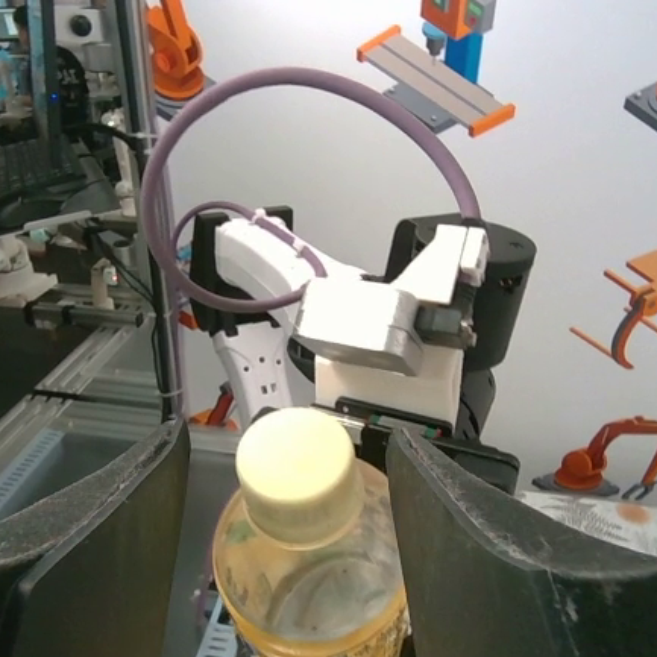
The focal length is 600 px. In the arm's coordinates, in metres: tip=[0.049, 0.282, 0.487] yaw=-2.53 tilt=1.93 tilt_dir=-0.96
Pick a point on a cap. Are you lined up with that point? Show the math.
Cap: pixel (295, 475)
Where the gripper would land if lowered vertically: (287, 438)
Offset right in the picture: about 0.002 m
Offset up in the picture: about -0.013 m
Picture right, in the arm's axes = (cos(yaw), sin(yaw)) = (cos(-2.53), sin(-2.53)) = (-0.819, -0.574)
Picture up, in the arm's axes = (-sin(yaw), cos(yaw)) = (0.574, -0.819)
Move = offset right * picture right + offset up * picture up = 0.002 * (-0.819, -0.574) + (-0.013) * (0.574, -0.819) = (-0.009, 0.009) m
Target = tip + move = (0.049, 0.282) + (-0.009, 0.009) = (0.040, 0.291) m
Length of the move = sqrt((-0.009)^2 + 0.009^2) = 0.013 m
Lined up (within 0.02 m)? 0.013 < 0.02, so yes
